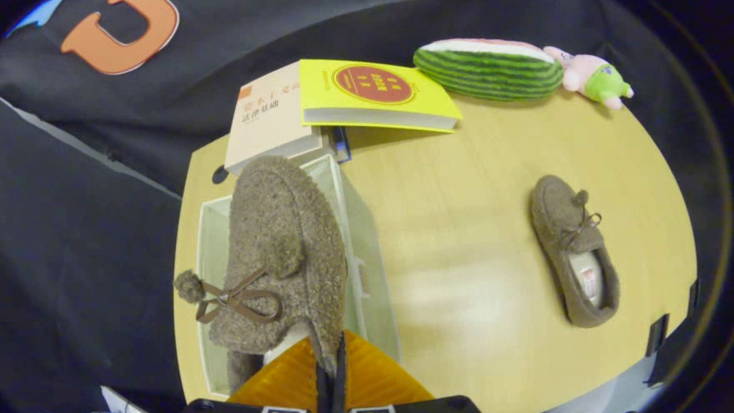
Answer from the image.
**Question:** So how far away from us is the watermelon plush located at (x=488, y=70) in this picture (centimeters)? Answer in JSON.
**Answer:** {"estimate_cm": 38.4}

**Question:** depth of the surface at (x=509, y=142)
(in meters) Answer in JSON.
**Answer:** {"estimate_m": 0.427}

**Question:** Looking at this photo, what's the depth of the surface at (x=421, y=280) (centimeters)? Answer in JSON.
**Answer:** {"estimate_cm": 38.2}

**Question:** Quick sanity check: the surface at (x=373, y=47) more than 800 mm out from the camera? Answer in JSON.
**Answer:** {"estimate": false}

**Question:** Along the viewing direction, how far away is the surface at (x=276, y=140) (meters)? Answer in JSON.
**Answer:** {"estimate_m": 0.403}

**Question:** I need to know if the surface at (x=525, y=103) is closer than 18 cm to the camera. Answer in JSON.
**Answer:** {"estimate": false}

